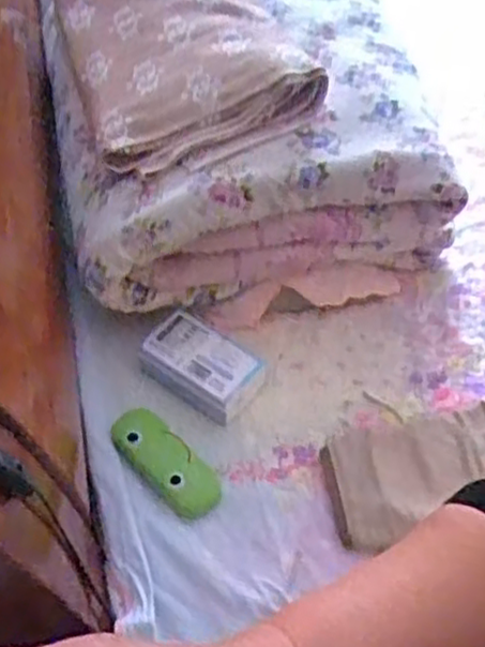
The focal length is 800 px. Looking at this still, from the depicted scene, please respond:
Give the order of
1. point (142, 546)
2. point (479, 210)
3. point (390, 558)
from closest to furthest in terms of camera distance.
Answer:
point (390, 558), point (142, 546), point (479, 210)

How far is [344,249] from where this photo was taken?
106.1 cm

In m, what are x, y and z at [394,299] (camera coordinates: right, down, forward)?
(0.218, -0.034, 1.152)

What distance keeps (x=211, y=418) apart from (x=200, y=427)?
21mm

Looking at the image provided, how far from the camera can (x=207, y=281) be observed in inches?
41.31

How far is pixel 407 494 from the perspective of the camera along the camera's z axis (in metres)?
0.904

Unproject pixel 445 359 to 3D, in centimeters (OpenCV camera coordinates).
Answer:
(27.3, 4.8, 107.6)

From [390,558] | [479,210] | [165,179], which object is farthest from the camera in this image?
[479,210]

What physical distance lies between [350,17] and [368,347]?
47.1 centimetres

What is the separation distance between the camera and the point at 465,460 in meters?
0.945

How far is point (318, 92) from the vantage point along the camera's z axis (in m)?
0.995

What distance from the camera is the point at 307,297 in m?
1.107

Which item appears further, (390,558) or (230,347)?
(230,347)

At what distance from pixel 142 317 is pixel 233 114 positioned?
282 mm

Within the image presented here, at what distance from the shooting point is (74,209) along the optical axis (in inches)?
41.30

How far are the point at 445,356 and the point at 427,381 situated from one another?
50 mm

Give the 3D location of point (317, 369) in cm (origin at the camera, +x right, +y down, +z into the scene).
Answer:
(10.0, 6.1, 106.7)

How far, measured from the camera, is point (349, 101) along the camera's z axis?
3.333 ft

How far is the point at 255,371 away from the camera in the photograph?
1.027 meters

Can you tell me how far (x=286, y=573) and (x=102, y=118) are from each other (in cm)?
61.6

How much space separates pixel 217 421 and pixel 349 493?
197 mm

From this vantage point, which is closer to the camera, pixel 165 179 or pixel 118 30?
pixel 165 179

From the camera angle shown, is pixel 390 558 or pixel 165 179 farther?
pixel 165 179
